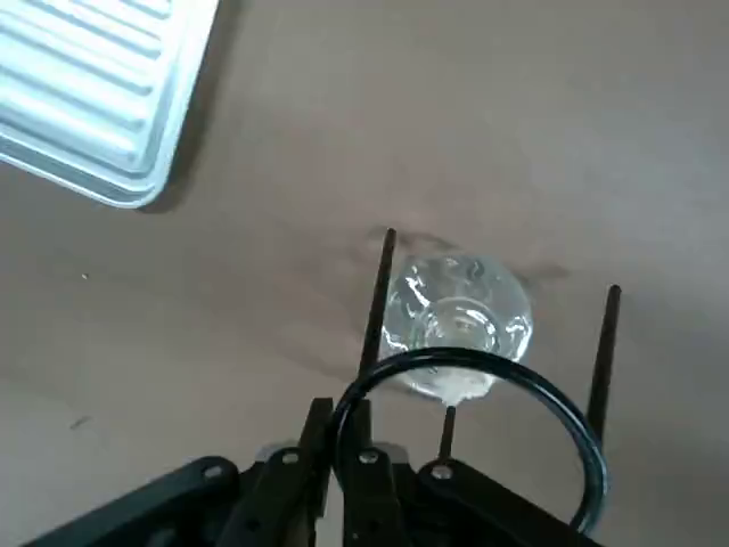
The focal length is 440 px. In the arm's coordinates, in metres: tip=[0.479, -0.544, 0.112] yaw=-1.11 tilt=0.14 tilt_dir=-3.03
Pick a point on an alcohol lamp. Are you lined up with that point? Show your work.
Alcohol lamp: pixel (459, 324)
Going straight down, the gripper lands at: (364, 314)
Gap right in the image ≈ 0.047 m
Gap up in the image ≈ 0.017 m, after correcting for the viewing angle (in raw pixels, the point is below the landing spot)
Image right, in the arm's axes = (cos(yaw), sin(yaw)) = (cos(-1.11), sin(-1.11)) = (0.445, -0.896)
Image up, in the arm's axes = (-sin(yaw), cos(yaw)) = (0.896, 0.445)
Move = gap right × image right + gap up × image up = 0.047 × (0.445, -0.896) + 0.017 × (0.896, 0.445) = (0.036, -0.035) m
Target = tip + move = (0.479, -0.544) + (0.036, -0.035) = (0.515, -0.579) m
Distance to move = √(0.036² + (-0.035)²) = 0.050 m
Lined up (within 0.02 m)? 0.050 ≥ 0.02, so no
